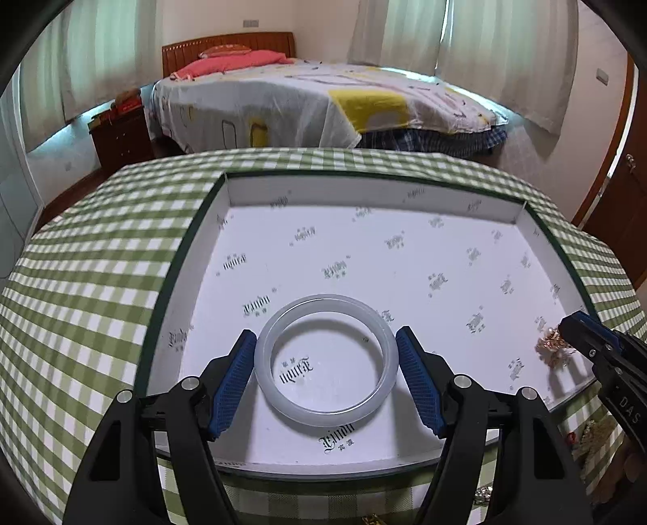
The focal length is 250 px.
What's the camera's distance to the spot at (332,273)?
6.7 in
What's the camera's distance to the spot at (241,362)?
3.6 in
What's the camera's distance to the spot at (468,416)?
2.2 in
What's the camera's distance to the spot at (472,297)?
6.5 in
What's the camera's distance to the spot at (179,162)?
13.3 in
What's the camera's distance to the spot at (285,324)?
5.0 in
